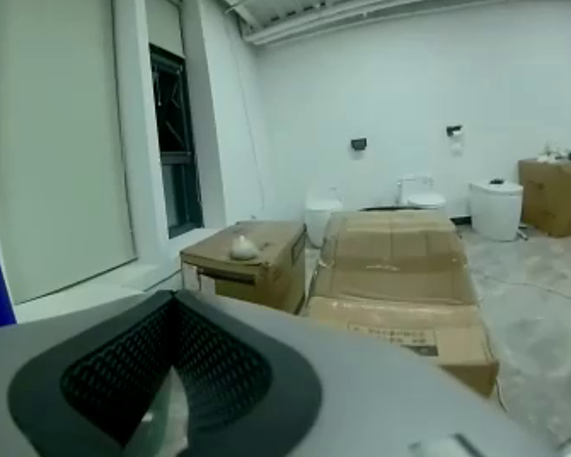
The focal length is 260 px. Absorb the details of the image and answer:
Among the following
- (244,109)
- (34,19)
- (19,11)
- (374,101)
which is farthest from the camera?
(374,101)

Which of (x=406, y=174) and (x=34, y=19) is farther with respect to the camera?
(x=406, y=174)

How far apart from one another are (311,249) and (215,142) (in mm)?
1398

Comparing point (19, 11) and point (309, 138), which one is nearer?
point (19, 11)

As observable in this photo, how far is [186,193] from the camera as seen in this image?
6.750ft

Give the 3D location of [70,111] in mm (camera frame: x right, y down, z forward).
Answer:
(-985, -531, 835)

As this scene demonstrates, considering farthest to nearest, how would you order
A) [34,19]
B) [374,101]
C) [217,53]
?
1. [374,101]
2. [217,53]
3. [34,19]

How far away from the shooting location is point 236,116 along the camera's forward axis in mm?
2224

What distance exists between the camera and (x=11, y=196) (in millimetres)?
624

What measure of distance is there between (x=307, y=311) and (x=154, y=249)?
889mm

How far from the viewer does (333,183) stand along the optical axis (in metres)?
3.184

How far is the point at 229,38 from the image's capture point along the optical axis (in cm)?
216.5

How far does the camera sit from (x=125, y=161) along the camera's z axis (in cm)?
120.5

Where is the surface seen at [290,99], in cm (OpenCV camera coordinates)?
(14.0, -155.0, 301.4)

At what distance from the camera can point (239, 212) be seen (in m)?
2.249

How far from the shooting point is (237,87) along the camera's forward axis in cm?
228.4

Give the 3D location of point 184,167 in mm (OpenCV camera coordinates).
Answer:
(-819, -494, 2000)

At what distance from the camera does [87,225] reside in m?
1.013

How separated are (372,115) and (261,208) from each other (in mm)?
1654

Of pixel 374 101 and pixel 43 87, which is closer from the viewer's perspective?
pixel 43 87

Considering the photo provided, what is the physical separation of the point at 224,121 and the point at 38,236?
5.476ft

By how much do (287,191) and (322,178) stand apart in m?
0.465

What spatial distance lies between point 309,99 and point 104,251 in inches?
110.19
